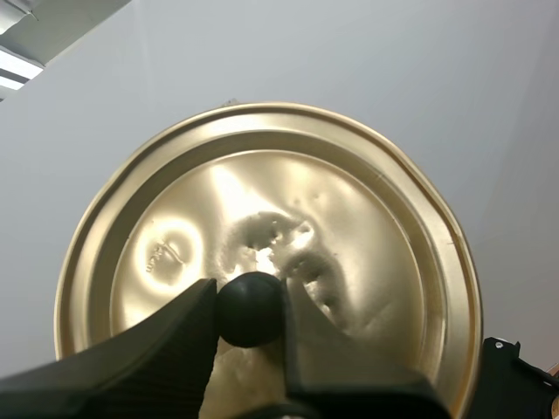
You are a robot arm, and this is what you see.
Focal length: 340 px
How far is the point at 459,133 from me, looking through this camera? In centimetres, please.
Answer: 45.0 centimetres
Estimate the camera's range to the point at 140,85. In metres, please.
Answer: 0.391 metres
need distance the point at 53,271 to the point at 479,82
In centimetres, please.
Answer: 59.7 centimetres
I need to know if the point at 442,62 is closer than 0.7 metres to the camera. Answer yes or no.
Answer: Yes
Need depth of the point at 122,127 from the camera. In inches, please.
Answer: 15.7 inches
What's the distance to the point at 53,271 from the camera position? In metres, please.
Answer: 0.419 metres
